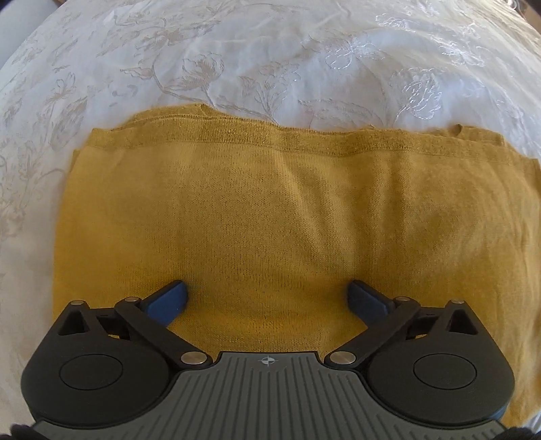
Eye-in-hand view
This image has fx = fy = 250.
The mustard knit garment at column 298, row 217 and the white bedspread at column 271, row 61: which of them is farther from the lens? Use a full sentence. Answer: Between the mustard knit garment at column 298, row 217 and the white bedspread at column 271, row 61, the object deeper in the scene is the white bedspread.
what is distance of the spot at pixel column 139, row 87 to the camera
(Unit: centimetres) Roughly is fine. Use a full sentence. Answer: From the lens, the spot at pixel column 139, row 87 is about 18 centimetres away.
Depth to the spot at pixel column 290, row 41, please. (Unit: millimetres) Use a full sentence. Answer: The distance from the camera to the spot at pixel column 290, row 41 is 177 millimetres.
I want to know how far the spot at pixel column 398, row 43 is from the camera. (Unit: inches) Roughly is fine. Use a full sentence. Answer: The estimated depth of the spot at pixel column 398, row 43 from the camera is 7 inches.
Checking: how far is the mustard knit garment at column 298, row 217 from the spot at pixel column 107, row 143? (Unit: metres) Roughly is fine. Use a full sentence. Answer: Measured point to point, the mustard knit garment at column 298, row 217 and the spot at pixel column 107, row 143 are 0.16 metres apart.
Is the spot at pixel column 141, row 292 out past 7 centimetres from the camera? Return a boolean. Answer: true
